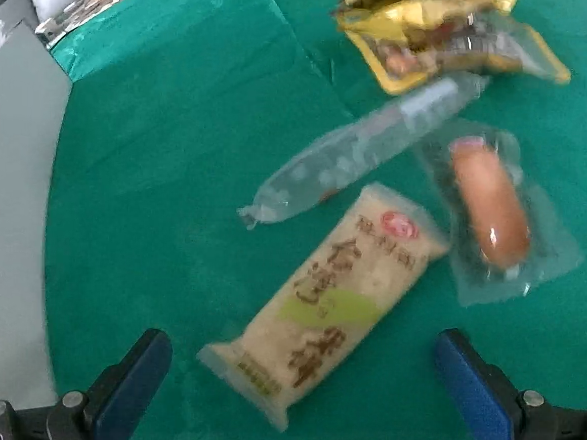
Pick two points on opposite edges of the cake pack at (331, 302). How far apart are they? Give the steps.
True span ~ 3.5 cm
Endpoints: (296, 270), (367, 335)
Span in the image = sqrt((367 - 296)**2 + (335 - 270)**2) = 96 px
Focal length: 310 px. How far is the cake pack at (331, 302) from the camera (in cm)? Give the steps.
Depth = focal length * true span / span in the image = 310 * 3.5 / 96 = 11.3 cm
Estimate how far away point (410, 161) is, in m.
0.136
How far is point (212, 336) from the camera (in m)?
0.121
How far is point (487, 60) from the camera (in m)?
0.131
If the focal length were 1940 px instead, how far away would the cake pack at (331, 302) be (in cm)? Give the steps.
Depth = focal length * true span / span in the image = 1940 * 3.5 / 96 = 70.7 cm
